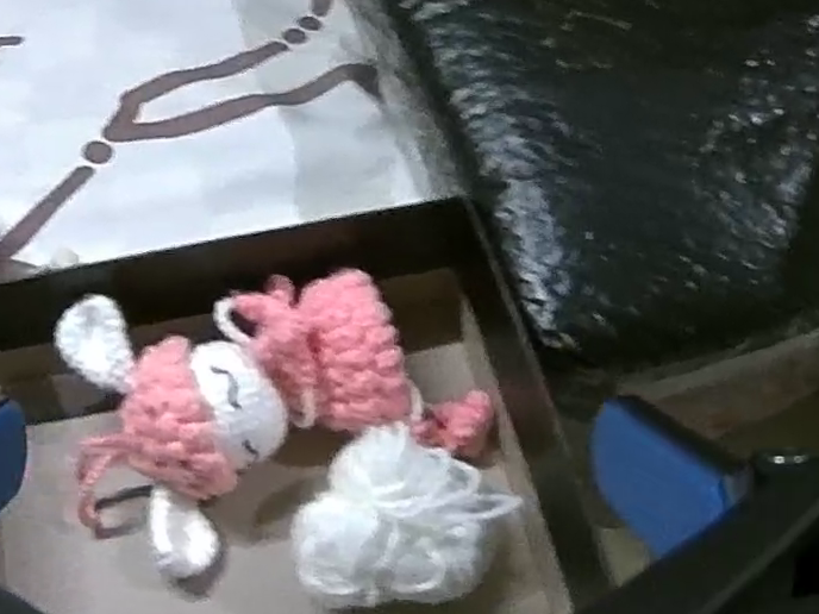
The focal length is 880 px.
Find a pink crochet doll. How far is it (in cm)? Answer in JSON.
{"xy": [322, 339], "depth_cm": 29.1}
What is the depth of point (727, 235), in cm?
27.6
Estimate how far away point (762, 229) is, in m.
0.275
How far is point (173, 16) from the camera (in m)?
0.438
